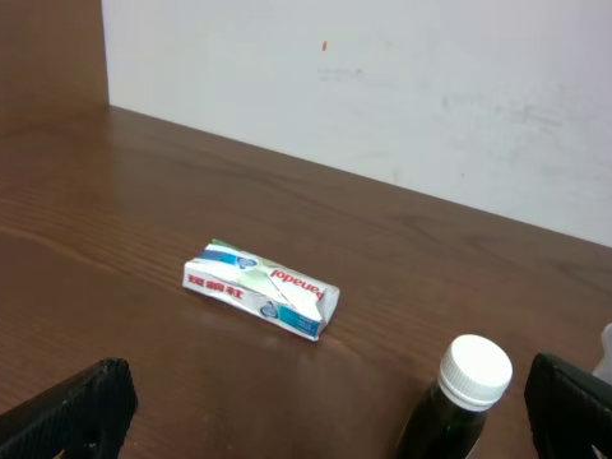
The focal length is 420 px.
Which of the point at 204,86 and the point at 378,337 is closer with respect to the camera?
the point at 378,337

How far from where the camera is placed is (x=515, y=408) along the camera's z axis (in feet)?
0.286

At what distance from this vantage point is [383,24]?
0.513 meters

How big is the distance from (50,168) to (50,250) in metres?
0.171

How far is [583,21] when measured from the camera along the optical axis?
1.465 ft

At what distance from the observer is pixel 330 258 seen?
0.431 m

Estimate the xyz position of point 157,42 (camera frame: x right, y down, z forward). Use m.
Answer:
(-0.219, -0.276, 0.617)

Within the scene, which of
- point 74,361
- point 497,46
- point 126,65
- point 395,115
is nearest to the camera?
point 74,361

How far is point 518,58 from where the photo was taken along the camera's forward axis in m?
0.483

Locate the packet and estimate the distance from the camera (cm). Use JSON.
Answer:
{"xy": [262, 288], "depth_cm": 32.5}

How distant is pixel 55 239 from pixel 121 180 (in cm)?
13.1

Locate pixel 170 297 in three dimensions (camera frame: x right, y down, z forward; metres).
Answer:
(-0.112, 0.057, 0.347)

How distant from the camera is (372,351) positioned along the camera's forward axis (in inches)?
13.01

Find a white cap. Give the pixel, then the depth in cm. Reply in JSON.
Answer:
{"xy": [460, 402], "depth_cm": 18.1}

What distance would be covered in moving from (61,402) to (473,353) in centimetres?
16.7

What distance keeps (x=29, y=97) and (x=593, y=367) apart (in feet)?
2.378

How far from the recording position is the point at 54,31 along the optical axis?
1.867 feet

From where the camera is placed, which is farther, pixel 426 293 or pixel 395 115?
pixel 395 115

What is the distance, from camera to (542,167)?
0.530 meters
